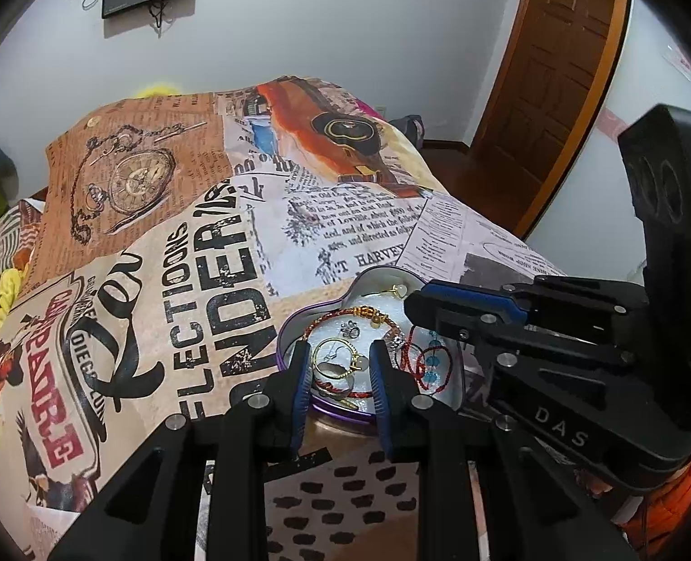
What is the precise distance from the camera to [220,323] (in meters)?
0.167

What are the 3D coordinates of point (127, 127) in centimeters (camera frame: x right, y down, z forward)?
(-40.1, -28.2, 33.3)

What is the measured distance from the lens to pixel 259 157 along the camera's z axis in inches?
14.02

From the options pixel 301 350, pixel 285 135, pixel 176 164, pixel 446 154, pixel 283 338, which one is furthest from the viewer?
pixel 446 154

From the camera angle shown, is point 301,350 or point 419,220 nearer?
point 301,350

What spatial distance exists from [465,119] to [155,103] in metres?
2.038

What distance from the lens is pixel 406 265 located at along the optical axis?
0.220m

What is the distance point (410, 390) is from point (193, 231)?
0.195 metres

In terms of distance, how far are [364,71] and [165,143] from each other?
4.157 ft

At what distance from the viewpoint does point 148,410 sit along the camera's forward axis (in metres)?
0.114

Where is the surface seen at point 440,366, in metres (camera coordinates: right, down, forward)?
(0.051, 0.046, 0.139)

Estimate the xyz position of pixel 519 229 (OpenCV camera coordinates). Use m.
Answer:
(0.788, -0.232, 1.072)

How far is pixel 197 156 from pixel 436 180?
1.528ft

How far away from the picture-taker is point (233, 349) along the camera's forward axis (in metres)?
0.157

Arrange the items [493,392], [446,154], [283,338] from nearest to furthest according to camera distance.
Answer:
[493,392] < [283,338] < [446,154]

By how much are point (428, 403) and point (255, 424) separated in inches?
2.03

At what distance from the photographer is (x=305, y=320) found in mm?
149

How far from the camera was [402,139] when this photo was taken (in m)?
0.573

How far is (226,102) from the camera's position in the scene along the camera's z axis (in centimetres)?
52.9

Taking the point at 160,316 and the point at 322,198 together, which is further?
the point at 322,198

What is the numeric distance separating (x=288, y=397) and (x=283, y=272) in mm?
122

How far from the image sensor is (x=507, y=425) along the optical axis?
0.062m

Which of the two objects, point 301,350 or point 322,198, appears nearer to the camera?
point 301,350
